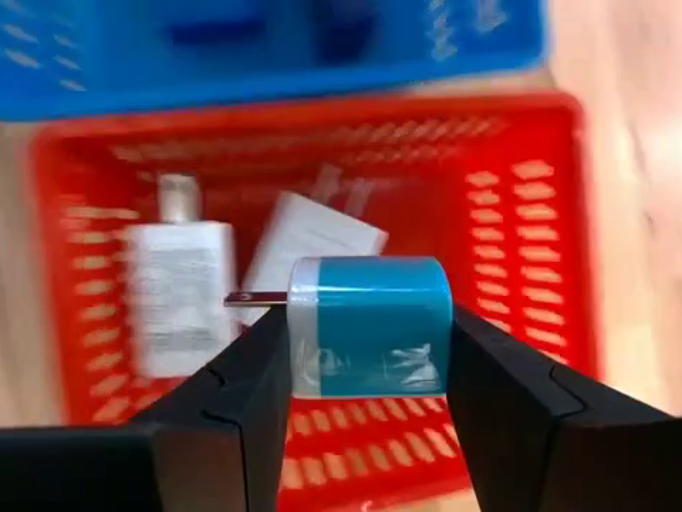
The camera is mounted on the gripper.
the blue-and-white charger block near (x=370, y=327) further from lens than the red bin near (x=546, y=214)
(Y/N)
N.

Say the depth of the point at (x=382, y=393). Use inches. Leave out the unit.
4.0

Check if the point at (x=196, y=260) is closer to camera than the point at (x=338, y=339). (Y/N)
N.

Does the point at (x=61, y=57) lie beyond 3in of the camera? (Y/N)
Y.

What distance is the point at (x=50, y=370) from the camera at? Use inches. Leave out the unit.
6.5

How far back from the lens is the point at (x=505, y=26)? Use inches. Leave out the unit.
5.6

Along the viewing direction, how far away is the point at (x=384, y=330)? Use inches. Leave out the unit.
3.8

